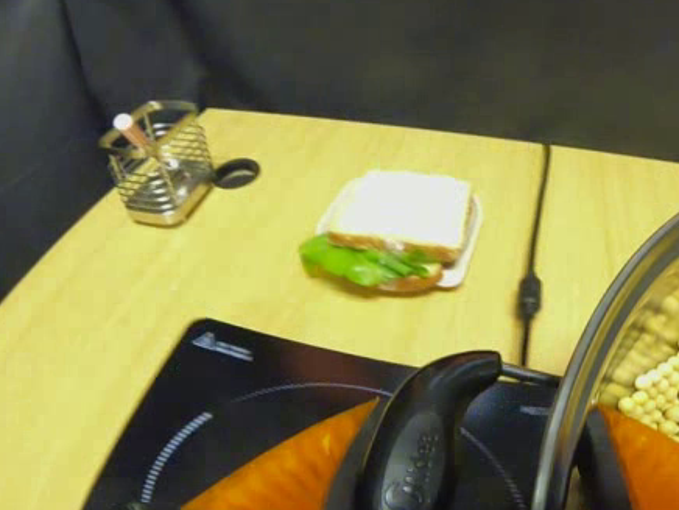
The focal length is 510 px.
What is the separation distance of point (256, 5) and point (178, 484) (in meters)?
0.636

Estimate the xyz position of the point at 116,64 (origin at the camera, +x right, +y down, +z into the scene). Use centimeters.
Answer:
(-40.3, -33.5, 72.3)

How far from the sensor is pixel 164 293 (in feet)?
1.345

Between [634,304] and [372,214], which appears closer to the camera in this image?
[634,304]

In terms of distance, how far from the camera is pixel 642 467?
3.74 inches

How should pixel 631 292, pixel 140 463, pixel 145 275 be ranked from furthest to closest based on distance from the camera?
pixel 145 275
pixel 140 463
pixel 631 292

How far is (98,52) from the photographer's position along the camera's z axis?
0.689 m

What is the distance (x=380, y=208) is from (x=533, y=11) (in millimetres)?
326

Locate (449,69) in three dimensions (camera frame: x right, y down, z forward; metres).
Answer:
(0.128, -0.261, 0.560)

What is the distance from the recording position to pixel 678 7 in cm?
38.0

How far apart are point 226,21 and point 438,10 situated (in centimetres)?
32.1

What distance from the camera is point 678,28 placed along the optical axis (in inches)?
15.63

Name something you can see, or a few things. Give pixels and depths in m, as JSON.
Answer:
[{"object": "induction cooktop", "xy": [231, 386], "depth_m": 0.286}]

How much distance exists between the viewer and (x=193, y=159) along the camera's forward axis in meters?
0.487

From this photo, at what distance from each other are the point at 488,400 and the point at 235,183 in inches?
14.58

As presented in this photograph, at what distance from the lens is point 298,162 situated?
535mm

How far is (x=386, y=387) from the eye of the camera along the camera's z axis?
27.3 centimetres

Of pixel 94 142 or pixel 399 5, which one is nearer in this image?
pixel 399 5
